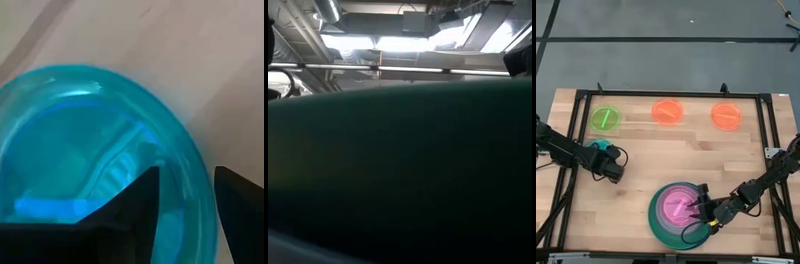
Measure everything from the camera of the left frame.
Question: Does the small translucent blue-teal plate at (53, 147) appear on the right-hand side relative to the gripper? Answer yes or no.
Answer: no

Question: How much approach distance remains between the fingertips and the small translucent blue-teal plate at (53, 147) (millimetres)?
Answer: 31

